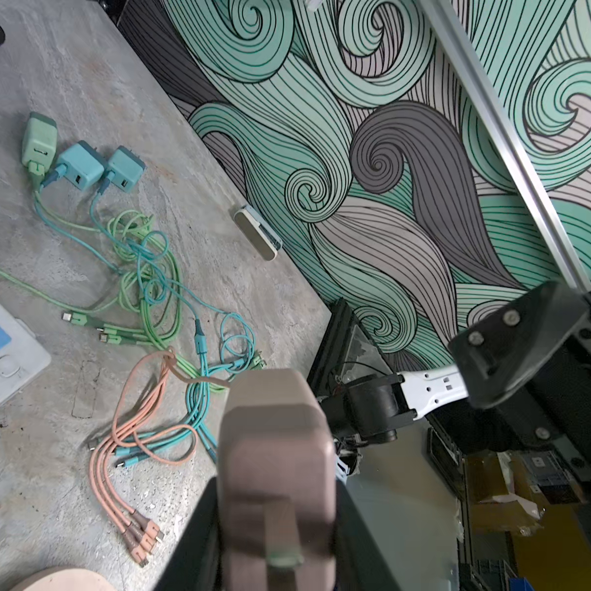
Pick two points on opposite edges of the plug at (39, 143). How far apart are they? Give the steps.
Real size ≈ 6.4 cm
Edge pixels: (34, 174), (44, 115)
Size in pixels = √((44 - 34)² + (174 - 115)²) = 60 px
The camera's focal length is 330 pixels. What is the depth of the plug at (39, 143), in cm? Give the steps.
Distance from the camera = focal length · real size / size in pixels = 330 · 6.4 / 60 = 35.2 cm
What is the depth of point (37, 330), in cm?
32.5
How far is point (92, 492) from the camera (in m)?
0.30
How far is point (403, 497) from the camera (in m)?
0.65
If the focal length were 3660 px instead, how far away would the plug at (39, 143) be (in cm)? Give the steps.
Distance from the camera = focal length · real size / size in pixels = 3660 · 6.4 / 60 = 390.4 cm
